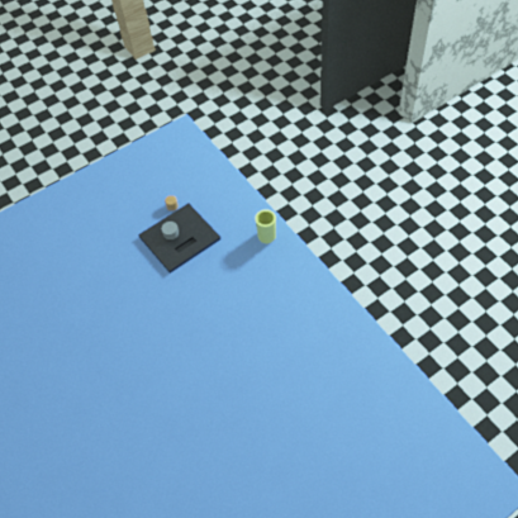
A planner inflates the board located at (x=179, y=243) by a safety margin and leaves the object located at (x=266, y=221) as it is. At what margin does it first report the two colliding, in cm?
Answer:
6.4 cm.
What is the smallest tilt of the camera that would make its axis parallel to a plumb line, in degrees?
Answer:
33°.
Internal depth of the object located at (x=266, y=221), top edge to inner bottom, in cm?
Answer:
5.2 cm.
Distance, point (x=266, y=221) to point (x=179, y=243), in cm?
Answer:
15.7 cm.
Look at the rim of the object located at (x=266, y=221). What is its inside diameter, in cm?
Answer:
2.8 cm.
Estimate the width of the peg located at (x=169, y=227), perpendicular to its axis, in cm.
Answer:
2.7 cm.
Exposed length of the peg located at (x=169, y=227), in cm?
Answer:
1.6 cm.
